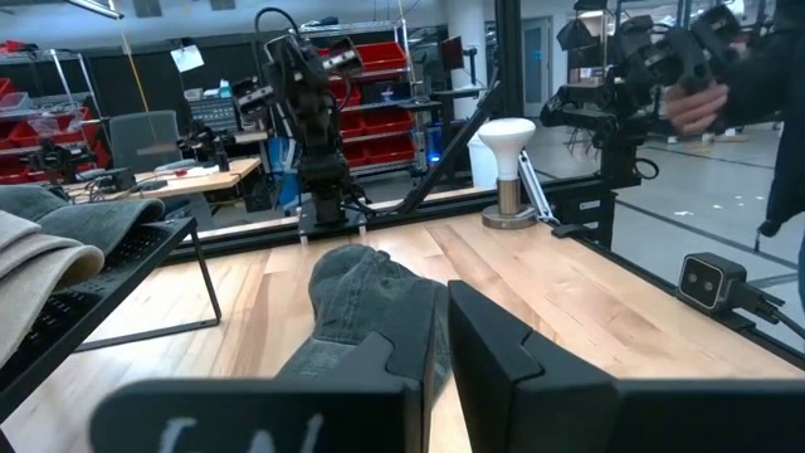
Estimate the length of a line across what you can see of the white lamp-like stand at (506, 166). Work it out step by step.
Real size ≈ 18.2 cm
Edges: (506, 118), (506, 228)
Size in the image = 228 − 118 = 110 px
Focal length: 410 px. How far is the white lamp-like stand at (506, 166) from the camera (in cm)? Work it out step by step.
Depth = focal length × real size ÷ size in the image = 410 × 18.2 ÷ 110 = 67.8 cm
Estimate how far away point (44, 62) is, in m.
3.435
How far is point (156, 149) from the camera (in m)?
2.769
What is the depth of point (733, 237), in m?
2.526
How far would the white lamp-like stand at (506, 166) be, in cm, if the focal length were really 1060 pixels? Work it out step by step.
Depth = focal length × real size ÷ size in the image = 1060 × 18.2 ÷ 110 = 175.4 cm
